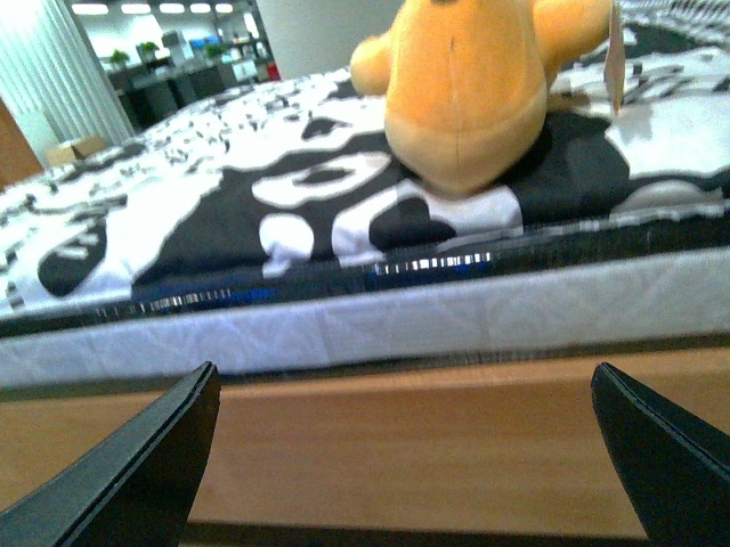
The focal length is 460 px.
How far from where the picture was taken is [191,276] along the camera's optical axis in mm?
337

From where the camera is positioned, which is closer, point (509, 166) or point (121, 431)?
point (121, 431)

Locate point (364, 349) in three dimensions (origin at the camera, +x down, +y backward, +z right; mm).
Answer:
(49, -313, -1)

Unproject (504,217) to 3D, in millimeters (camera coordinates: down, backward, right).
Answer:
(-37, -270, 83)

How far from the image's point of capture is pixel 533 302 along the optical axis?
0.273 meters

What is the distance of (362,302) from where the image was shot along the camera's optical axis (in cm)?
29.3

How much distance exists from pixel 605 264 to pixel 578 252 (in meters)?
0.017

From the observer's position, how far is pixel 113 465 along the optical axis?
0.069 m

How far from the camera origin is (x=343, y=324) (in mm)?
305

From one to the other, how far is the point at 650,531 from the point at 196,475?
87mm

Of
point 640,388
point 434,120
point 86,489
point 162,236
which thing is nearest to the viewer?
point 86,489

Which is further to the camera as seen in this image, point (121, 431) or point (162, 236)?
point (162, 236)

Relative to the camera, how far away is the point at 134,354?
36.1 cm

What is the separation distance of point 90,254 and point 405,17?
12.19 inches

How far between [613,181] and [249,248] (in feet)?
0.767

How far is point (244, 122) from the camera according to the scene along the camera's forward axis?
857 mm

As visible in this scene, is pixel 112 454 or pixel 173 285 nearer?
pixel 112 454

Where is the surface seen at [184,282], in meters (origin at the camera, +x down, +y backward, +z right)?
(0.003, -0.335, -0.134)

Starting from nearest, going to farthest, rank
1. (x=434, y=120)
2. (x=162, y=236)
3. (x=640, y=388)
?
(x=640, y=388) < (x=434, y=120) < (x=162, y=236)

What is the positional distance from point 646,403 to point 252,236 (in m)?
0.282

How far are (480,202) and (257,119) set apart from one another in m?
0.671

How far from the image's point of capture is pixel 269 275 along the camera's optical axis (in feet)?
1.013

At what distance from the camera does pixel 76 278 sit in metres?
0.367
